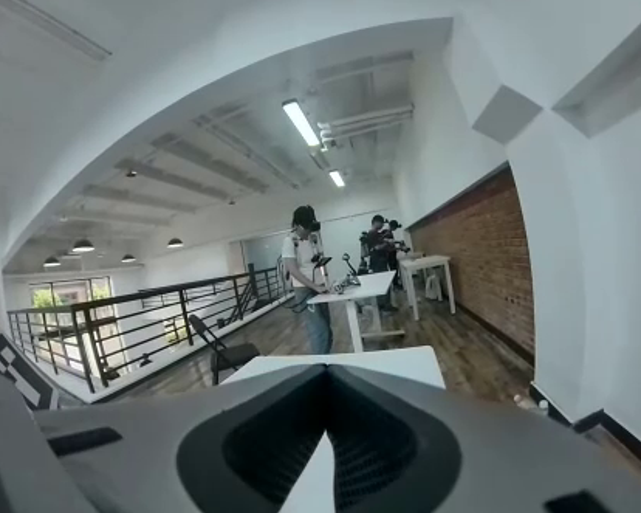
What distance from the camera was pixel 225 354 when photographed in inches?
61.23

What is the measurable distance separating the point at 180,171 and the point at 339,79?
251.1 cm

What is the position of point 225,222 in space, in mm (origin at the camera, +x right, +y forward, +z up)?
(-1757, 4118, 614)

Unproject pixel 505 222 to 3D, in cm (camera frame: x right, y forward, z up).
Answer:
(124.5, 130.3, 21.6)

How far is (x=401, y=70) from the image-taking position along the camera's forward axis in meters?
1.891

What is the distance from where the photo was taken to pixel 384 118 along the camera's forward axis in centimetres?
242.2

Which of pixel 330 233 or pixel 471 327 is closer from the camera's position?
pixel 471 327

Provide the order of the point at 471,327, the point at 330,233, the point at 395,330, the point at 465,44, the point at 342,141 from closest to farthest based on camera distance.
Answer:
the point at 465,44, the point at 471,327, the point at 395,330, the point at 342,141, the point at 330,233

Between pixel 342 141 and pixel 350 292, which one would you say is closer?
pixel 350 292

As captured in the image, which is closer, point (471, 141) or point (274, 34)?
point (274, 34)

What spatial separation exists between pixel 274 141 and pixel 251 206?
4.996 ft

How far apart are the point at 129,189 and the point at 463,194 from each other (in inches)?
174.46

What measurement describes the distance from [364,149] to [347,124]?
3.461ft

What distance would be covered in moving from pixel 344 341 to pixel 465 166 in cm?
193.1

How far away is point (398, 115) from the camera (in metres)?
2.366

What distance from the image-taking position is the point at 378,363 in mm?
591

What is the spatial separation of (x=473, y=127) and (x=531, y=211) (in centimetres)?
50.4

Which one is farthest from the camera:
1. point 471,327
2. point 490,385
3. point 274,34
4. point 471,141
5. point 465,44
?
point 471,327

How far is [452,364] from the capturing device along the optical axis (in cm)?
147.4

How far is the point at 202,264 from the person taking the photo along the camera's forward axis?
13.330 ft

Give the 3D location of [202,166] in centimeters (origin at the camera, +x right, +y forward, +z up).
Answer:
(-161.6, 285.6, 119.7)

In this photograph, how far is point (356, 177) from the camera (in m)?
4.089

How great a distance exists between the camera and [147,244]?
416.5cm
